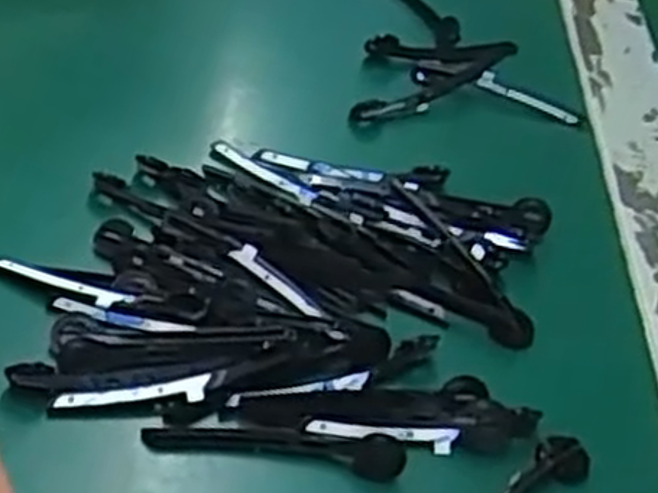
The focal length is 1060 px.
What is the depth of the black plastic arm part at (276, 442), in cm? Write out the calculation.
Edges: (142, 442), (407, 460)
True size: about 7.6 cm
Size in pixels = sqrt((407 - 142)^2 + (460 - 442)^2) = 266 px
Distance = focal length * true size / size in pixels = 1060 * 7.6 / 266 = 30.3 cm
